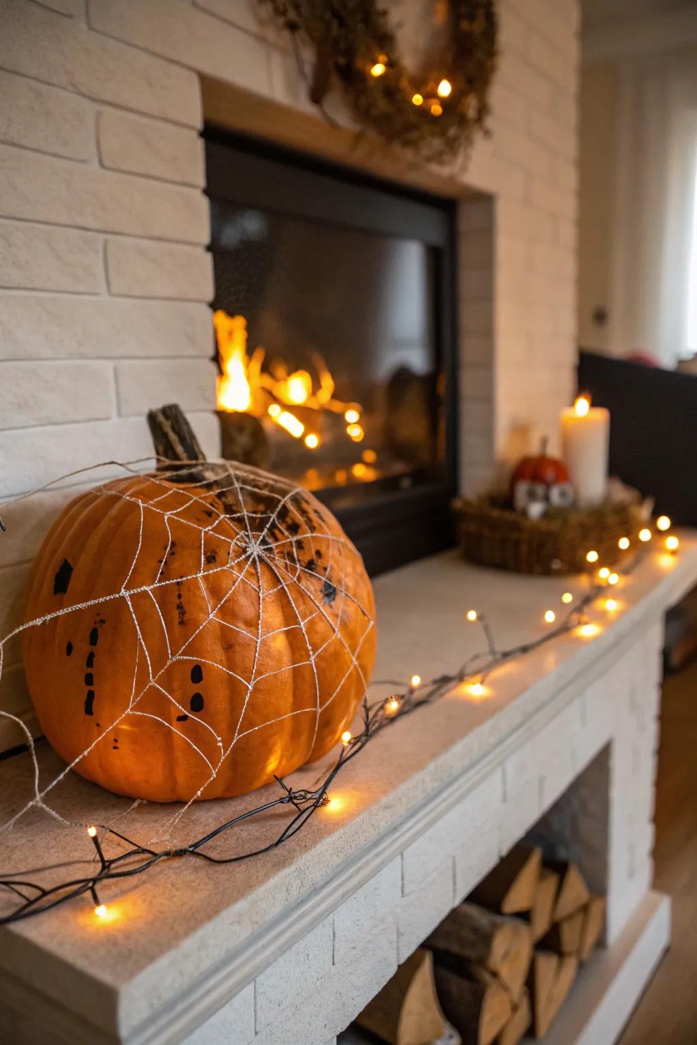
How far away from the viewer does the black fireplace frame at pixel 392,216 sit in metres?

1.73 metres

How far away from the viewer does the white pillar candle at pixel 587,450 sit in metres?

1.84 metres

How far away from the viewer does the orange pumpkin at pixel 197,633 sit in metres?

1.06 metres

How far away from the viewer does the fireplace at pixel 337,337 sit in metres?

1.71 metres

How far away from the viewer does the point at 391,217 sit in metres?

1.73 metres

